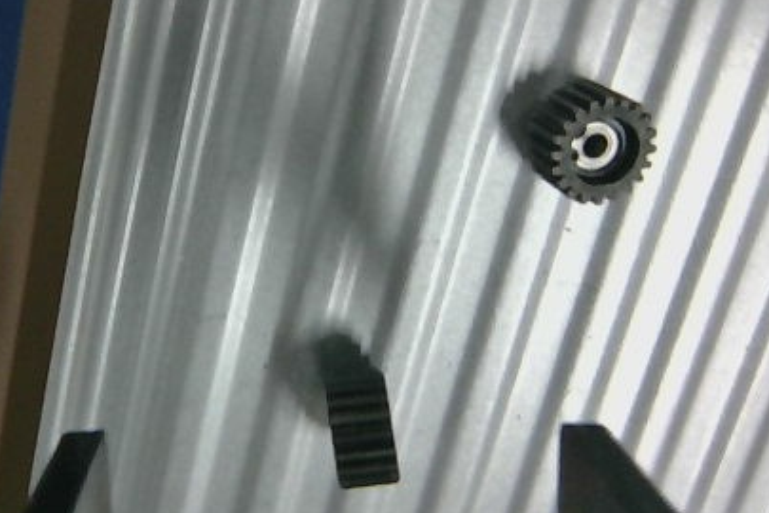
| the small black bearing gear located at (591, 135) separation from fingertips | 0.08 m. |
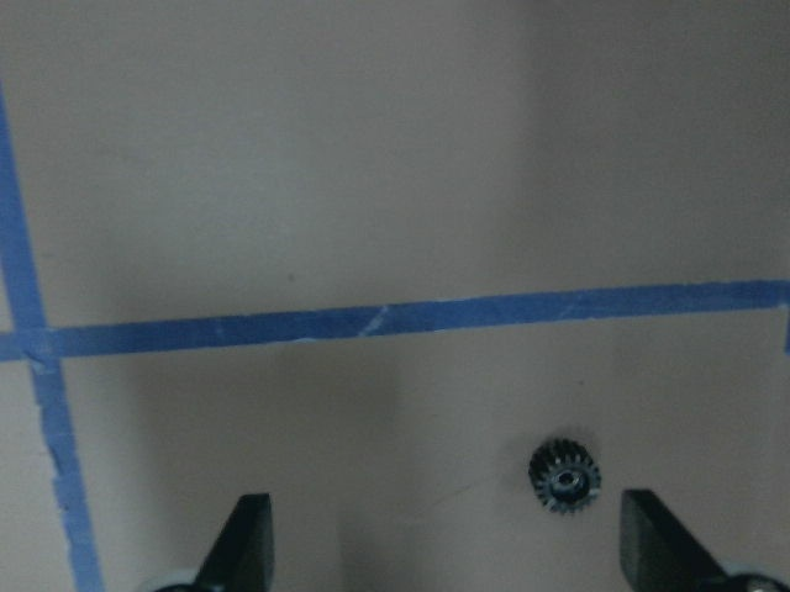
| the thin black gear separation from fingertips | 0.05 m. |
